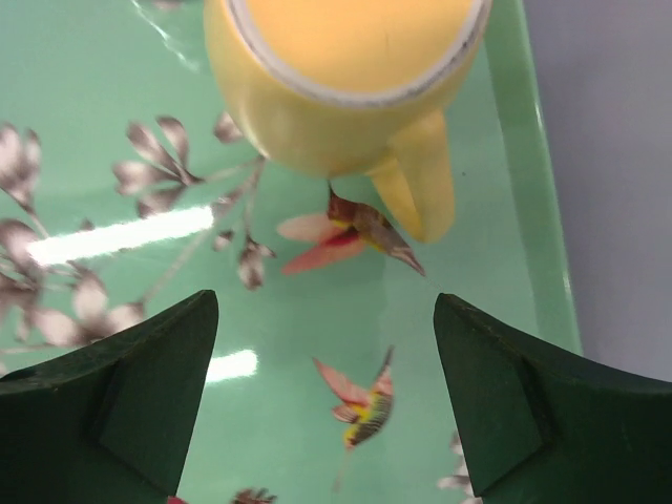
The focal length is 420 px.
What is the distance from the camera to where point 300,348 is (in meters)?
0.200

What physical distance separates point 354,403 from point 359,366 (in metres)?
0.020

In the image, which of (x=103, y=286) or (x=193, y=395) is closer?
(x=193, y=395)

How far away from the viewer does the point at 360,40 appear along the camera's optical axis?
8.5 cm

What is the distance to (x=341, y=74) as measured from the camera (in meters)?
0.086

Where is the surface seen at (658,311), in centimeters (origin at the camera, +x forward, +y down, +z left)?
(21.4, 3.2, -17.0)

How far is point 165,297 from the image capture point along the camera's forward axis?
189 mm

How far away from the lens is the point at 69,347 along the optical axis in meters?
0.188

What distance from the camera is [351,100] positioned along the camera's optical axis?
0.087 meters

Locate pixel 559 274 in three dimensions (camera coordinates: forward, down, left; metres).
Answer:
(0.196, 0.011, -0.108)

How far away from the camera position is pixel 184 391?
11.5 cm

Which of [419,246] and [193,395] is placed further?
[419,246]

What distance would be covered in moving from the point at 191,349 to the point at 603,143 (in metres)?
0.204

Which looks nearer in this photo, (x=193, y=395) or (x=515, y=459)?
(x=515, y=459)

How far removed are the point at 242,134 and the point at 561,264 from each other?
0.159 meters

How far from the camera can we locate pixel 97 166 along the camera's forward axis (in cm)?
17.7

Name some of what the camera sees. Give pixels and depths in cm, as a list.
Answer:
- green bird-patterned tray (116, 116): 17.5 cm
- yellow mug (336, 89): 8.7 cm

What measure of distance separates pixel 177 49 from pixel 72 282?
4.42 inches
